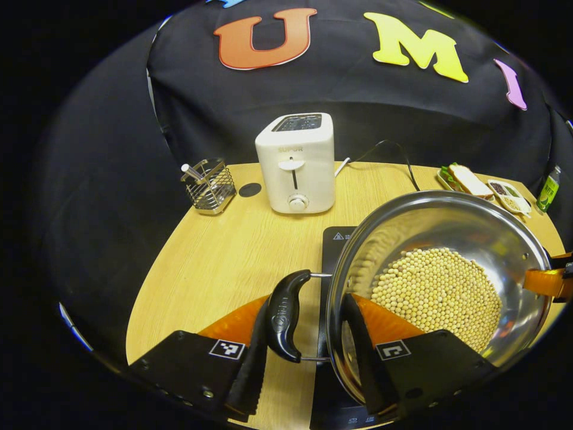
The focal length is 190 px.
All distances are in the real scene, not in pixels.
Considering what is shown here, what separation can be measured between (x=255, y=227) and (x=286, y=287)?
20.4cm

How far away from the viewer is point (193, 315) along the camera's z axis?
20.4 cm

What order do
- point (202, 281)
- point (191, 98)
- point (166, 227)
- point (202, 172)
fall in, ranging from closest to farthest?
point (202, 281) → point (202, 172) → point (191, 98) → point (166, 227)

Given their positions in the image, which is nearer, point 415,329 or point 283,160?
point 415,329

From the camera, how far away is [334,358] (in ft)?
0.26

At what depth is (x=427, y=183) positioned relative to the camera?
0.36 meters

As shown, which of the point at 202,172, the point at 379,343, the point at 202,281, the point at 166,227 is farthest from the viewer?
the point at 166,227

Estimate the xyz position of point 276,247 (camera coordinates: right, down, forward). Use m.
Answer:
(-0.015, 0.055, 0.281)

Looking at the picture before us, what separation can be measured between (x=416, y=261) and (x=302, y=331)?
15.7 cm

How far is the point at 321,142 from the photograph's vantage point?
233 millimetres

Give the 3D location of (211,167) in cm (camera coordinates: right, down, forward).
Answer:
(-15.6, -10.8, 35.9)

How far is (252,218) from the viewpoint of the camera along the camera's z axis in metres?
0.34

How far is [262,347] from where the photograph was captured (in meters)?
0.08

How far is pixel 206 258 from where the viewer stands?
0.28 m

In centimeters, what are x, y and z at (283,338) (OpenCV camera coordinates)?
(-0.5, 8.5, 9.3)

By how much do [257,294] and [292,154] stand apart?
21.3cm

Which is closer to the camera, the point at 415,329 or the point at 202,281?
the point at 415,329

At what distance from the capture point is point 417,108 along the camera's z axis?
36.6 cm

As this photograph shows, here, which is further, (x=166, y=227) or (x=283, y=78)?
(x=166, y=227)

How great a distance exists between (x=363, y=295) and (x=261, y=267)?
5.77 inches

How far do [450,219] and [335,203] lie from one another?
21.0 cm

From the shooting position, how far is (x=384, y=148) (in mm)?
479

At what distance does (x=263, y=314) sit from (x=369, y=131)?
54.5cm
